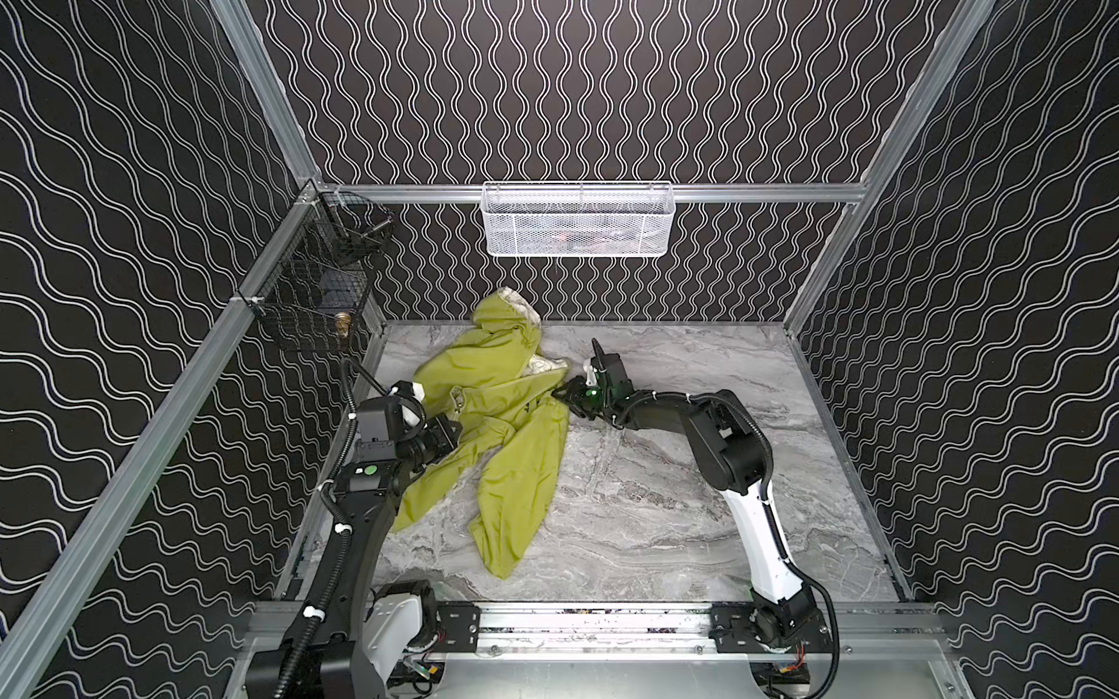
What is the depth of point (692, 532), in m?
0.87
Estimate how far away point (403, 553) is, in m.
0.84
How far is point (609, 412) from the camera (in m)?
0.86
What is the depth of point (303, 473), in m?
0.92
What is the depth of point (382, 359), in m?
1.15
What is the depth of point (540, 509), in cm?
86.8
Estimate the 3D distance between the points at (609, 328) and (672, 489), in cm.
47.8
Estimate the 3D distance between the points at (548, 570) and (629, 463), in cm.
28.1
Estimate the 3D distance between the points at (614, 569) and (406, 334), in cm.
80.6
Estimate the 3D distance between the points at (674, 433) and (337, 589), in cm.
50.9
